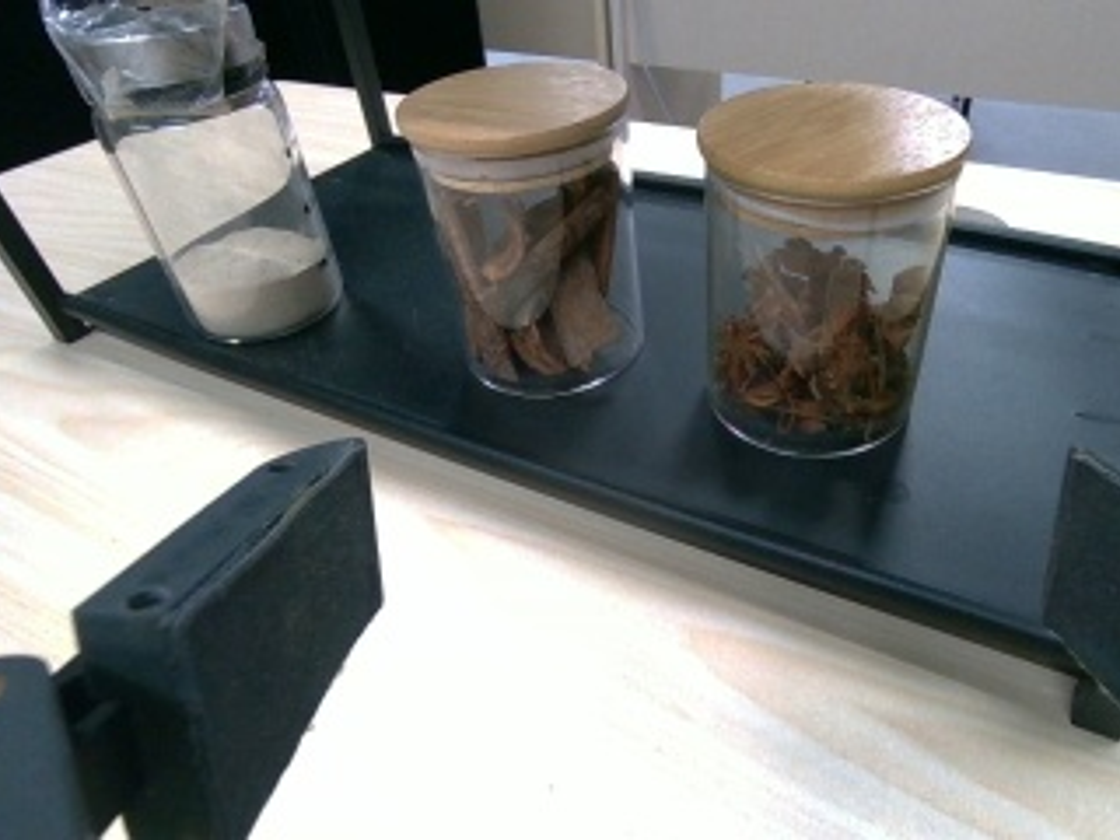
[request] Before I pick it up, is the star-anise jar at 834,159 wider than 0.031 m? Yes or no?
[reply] yes
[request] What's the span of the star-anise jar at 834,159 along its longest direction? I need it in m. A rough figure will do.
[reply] approximately 0.10 m
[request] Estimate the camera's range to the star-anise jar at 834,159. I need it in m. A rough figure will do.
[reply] approximately 0.18 m
